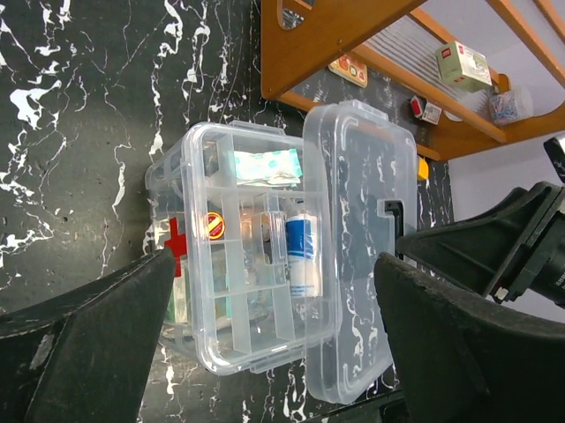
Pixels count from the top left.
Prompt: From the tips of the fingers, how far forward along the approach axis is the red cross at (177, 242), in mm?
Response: Around 105 mm forward.

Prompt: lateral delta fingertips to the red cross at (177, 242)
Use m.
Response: 0.09 m left or so.

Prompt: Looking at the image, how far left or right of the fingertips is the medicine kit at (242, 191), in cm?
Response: 3 cm left, approximately.

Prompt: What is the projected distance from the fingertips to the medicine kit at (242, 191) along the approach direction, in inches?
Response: About 5 in.

